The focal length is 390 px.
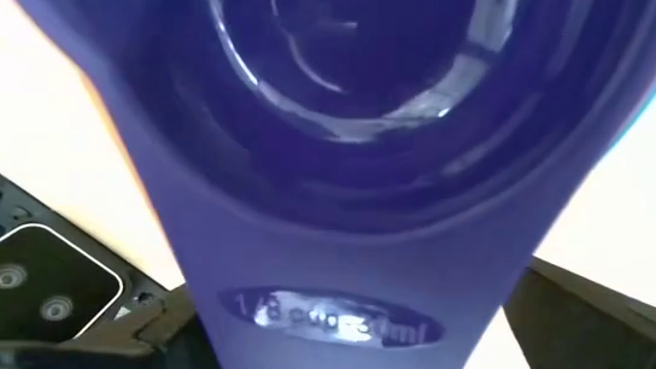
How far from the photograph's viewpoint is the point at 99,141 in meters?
0.14

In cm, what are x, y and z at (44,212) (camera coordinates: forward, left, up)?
(15.1, 10.9, -1.1)

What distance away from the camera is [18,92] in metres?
0.14

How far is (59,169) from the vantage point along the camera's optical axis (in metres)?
0.15

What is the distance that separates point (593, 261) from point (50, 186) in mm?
196

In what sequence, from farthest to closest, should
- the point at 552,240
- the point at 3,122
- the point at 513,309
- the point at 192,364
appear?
the point at 3,122 > the point at 552,240 > the point at 513,309 > the point at 192,364

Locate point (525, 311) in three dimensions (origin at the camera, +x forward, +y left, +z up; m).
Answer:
(0.089, -0.046, -0.030)

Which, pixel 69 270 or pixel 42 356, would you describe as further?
pixel 69 270

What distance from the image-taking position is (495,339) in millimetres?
142

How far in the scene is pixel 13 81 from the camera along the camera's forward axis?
0.14 m

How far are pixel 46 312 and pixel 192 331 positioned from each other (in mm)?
93

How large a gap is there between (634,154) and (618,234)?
0.03 metres

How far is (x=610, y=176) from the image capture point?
4.21 inches

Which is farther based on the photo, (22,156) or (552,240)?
(22,156)

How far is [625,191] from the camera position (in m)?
0.11

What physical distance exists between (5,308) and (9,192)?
52mm

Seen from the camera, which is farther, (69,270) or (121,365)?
(69,270)

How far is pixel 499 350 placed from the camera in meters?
0.14

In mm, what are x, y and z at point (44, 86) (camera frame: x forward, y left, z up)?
(134, 96, 33)

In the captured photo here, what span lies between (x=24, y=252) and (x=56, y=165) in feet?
0.11

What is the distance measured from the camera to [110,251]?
0.512 feet

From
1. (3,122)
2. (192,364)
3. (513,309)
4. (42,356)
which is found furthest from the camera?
(3,122)

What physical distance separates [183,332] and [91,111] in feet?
0.34
